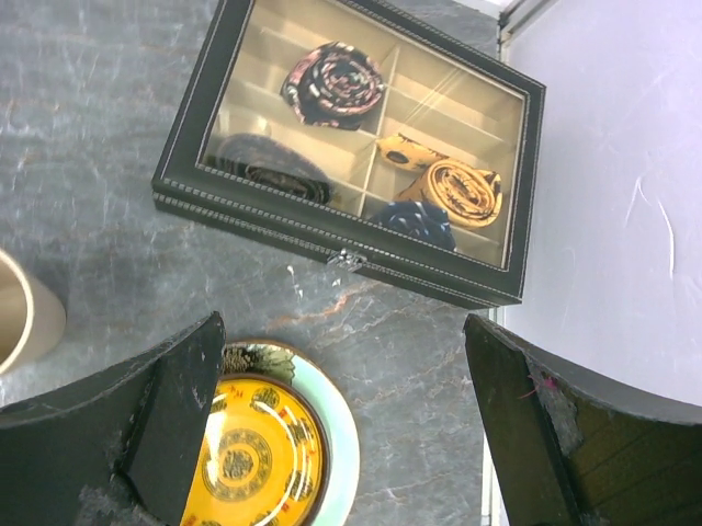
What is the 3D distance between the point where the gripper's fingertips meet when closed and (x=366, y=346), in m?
0.285

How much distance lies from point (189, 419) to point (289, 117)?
0.295 meters

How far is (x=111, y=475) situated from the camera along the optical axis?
7.9 cm

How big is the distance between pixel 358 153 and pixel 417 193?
0.222 feet

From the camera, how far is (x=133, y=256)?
1.194 ft

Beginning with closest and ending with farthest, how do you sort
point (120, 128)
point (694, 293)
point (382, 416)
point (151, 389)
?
point (151, 389) → point (694, 293) → point (120, 128) → point (382, 416)

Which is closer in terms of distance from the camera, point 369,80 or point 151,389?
point 151,389

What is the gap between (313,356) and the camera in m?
0.406

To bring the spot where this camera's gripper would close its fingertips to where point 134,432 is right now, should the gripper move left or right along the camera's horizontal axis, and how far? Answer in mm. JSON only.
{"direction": "left", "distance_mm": 42}

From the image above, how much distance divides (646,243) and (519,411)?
1.183 feet

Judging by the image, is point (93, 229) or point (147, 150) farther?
point (147, 150)

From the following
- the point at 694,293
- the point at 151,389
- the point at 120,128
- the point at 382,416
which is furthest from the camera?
the point at 382,416

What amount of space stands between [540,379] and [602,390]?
1.3cm

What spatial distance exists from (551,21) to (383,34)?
0.269 m

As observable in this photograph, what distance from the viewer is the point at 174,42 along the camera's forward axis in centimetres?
40.5

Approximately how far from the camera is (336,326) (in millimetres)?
418

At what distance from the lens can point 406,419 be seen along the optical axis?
16.91 inches

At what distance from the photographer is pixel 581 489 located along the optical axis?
0.076 m

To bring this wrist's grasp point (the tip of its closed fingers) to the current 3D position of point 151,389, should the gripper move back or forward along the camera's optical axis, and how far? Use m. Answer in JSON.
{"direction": "back", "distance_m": 0.054}

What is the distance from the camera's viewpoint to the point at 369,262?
0.381 m

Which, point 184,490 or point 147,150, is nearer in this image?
point 184,490

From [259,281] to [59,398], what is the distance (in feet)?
1.053

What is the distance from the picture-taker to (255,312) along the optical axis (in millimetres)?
393

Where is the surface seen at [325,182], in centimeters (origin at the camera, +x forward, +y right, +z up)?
(36.4, -2.0, 6.9)

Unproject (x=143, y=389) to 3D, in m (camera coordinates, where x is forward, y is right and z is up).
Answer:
(0.091, -0.044, -0.027)

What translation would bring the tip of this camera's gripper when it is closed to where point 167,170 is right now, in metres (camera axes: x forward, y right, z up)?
(0.160, -0.130, 0.089)

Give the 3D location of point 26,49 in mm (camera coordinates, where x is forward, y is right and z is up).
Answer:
(359, -272, 181)
